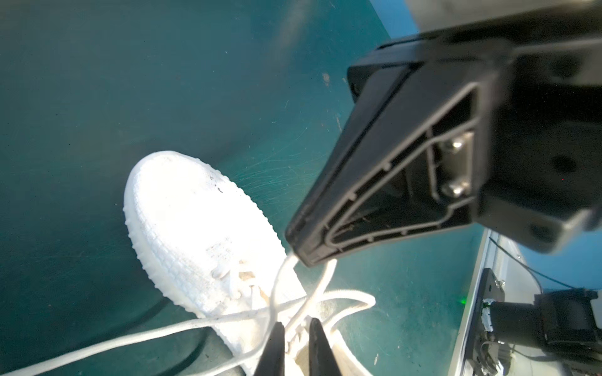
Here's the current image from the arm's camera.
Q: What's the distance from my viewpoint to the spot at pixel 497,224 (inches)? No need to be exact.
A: It's 3 in away.
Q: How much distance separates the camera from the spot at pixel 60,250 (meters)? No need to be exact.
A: Close to 0.13 m.
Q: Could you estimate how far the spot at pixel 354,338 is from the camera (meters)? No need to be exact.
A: It's roughly 0.23 m from the lens.
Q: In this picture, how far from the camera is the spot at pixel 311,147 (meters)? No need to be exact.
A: Estimated at 0.27 m.
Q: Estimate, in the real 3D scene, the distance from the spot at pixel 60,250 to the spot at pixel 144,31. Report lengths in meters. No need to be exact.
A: Approximately 0.19 m.
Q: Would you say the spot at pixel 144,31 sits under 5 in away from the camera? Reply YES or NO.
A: NO
